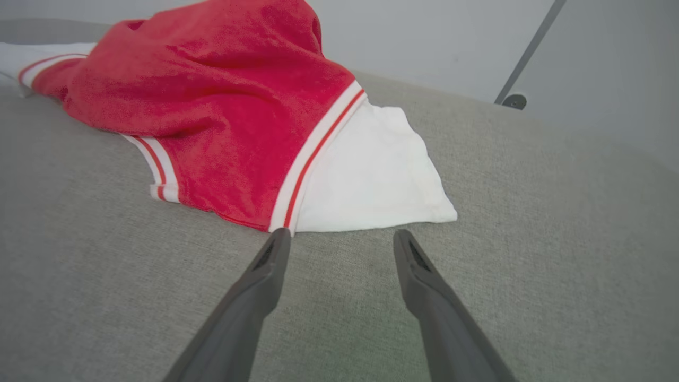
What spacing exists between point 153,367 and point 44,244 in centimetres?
12.0

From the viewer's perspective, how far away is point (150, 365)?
0.142 meters

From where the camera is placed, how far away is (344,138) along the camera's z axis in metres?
0.237

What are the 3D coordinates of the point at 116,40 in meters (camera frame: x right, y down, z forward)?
(-0.183, -0.123, 0.209)

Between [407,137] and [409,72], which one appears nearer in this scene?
[407,137]

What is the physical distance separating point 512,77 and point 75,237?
64.3 cm

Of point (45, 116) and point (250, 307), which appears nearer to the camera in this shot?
point (250, 307)

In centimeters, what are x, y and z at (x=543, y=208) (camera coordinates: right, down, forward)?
(18.3, 1.7, 22.9)

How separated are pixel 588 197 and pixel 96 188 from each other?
0.430 m

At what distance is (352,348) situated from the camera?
15.4 cm

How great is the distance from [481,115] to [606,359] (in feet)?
0.806

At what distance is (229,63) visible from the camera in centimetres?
20.1

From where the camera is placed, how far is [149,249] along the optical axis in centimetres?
17.5

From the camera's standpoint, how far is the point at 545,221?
220 mm

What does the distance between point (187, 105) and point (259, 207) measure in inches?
4.07

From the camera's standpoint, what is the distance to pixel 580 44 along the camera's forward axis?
1.368 ft

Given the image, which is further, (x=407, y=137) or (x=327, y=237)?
(x=407, y=137)

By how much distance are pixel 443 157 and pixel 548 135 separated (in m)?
0.157

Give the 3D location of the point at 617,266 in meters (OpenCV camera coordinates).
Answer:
(0.231, 0.064, 0.206)

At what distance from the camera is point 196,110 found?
201mm

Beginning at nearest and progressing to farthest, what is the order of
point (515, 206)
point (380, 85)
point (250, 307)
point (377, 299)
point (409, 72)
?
point (250, 307), point (377, 299), point (515, 206), point (380, 85), point (409, 72)

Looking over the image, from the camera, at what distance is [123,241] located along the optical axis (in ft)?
0.578

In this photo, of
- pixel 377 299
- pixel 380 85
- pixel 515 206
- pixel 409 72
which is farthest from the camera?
pixel 409 72
